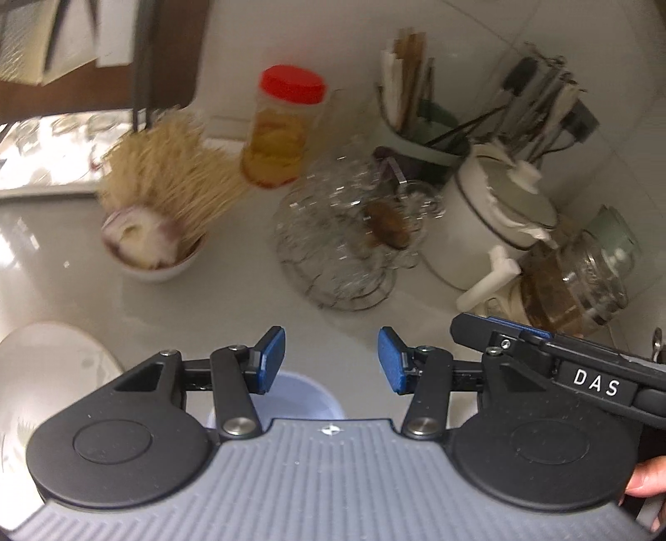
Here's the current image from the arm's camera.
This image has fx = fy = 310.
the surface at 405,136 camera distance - 42.4 cm.
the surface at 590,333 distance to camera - 35.4 cm.
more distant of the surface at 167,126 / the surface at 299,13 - The surface at 299,13.
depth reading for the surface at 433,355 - 10.5 cm.
